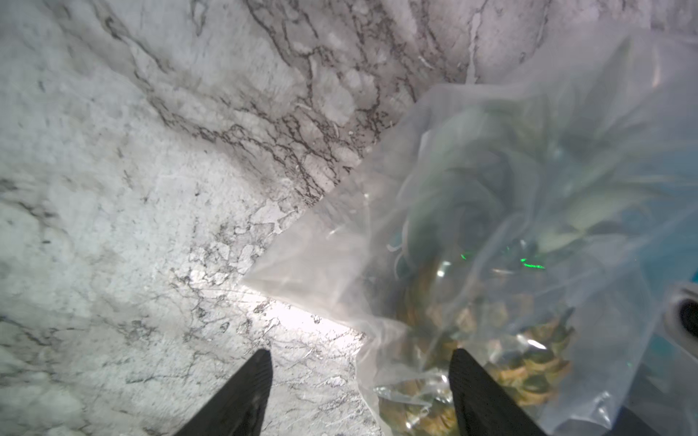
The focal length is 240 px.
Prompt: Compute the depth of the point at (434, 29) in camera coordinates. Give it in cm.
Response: Approximately 16.1 cm.

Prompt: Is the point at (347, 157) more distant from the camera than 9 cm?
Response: yes

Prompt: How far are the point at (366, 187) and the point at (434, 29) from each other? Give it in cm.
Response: Best guess: 10.7 cm.

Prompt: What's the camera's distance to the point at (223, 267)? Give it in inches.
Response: Approximately 6.5 in.

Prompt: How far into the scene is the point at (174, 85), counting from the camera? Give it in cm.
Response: About 13.6 cm from the camera.

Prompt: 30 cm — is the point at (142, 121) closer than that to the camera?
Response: yes

